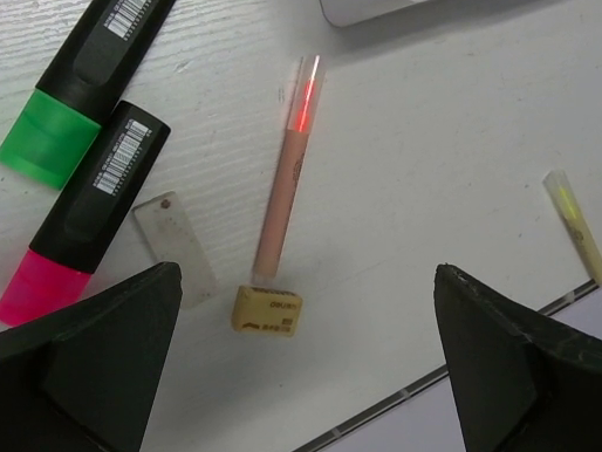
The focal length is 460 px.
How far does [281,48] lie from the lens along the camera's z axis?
225mm

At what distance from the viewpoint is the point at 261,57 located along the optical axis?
8.73 inches

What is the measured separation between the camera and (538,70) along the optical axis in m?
0.292

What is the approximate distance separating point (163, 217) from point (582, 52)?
0.971 ft

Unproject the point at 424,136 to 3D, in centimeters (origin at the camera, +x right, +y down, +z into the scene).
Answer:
(7.3, -5.3, 26.8)

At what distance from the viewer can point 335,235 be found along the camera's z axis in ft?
0.850

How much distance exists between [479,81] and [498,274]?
13.3cm

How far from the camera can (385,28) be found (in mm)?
244

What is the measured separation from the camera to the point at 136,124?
7.74 inches

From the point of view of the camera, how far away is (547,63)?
29.4cm

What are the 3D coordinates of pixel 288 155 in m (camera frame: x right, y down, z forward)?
(-0.006, -0.035, 0.231)

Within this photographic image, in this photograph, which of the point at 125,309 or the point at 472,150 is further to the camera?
the point at 472,150

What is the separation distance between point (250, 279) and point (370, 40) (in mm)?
142

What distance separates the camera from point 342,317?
10.75 inches

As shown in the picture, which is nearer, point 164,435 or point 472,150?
point 164,435

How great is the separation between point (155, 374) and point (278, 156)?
0.133m

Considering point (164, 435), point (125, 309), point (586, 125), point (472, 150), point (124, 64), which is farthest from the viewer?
point (586, 125)

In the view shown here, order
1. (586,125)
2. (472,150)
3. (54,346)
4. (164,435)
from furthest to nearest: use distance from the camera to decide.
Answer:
(586,125) → (472,150) → (164,435) → (54,346)

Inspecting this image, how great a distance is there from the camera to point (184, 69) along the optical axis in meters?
0.210

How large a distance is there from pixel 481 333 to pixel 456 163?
19.7 cm

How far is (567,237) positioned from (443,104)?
0.520 feet

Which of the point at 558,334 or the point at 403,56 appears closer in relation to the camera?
the point at 558,334

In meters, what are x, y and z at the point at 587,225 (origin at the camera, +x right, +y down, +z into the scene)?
(0.214, 0.000, 0.332)
